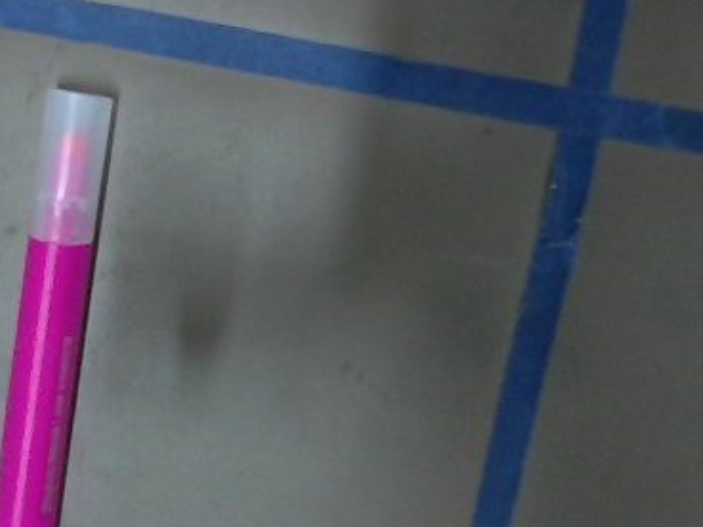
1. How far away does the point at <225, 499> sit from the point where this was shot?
22.8 cm.
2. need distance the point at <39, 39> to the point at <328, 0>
7.0 cm.
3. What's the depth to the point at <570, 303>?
22.4 cm.
